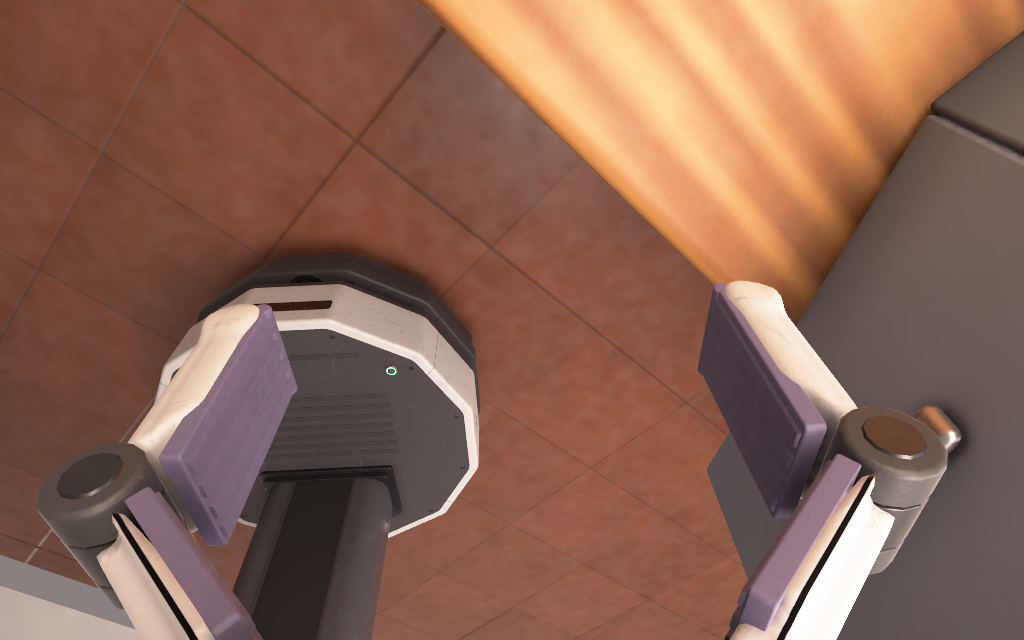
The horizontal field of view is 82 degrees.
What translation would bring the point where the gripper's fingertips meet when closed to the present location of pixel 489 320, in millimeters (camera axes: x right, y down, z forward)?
(-42, -3, 1065)

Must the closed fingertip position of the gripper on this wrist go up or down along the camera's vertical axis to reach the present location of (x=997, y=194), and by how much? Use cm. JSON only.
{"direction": "up", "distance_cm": 5.0}

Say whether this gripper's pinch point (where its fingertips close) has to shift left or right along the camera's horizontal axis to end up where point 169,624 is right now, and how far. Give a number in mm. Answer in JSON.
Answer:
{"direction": "left", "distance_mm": 41}

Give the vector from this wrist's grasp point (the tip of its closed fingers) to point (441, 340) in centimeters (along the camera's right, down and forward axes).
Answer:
(-11.8, 3.2, 88.4)

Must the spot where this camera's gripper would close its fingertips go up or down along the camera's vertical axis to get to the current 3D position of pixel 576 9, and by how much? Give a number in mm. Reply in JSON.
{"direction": "up", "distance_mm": 125}

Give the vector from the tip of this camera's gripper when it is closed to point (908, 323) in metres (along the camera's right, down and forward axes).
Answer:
(0.170, -0.002, 0.110)

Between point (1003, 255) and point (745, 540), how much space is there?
0.20 metres

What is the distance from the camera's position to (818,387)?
100 millimetres

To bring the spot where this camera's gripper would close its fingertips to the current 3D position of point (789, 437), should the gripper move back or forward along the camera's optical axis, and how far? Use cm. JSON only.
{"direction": "back", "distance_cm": 3.9}

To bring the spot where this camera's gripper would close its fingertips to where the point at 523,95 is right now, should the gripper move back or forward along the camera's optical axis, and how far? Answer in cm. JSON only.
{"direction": "forward", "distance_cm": 11.7}

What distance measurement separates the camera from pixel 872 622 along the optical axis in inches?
9.42

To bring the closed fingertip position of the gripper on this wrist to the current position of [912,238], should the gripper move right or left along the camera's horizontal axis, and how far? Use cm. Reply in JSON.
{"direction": "right", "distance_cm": 17.5}

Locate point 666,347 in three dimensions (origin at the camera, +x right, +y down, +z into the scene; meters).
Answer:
(0.330, 0.059, 1.258)

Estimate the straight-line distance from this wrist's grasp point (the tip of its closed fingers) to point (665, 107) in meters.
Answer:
0.17

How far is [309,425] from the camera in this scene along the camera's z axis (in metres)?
1.00

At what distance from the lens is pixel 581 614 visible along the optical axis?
1.89m

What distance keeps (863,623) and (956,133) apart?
0.20 m

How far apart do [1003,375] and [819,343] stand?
9.6 centimetres

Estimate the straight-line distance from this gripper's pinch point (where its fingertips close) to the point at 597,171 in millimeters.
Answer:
164

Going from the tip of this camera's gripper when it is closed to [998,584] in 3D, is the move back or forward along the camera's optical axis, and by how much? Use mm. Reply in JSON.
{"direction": "forward", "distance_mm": 57}
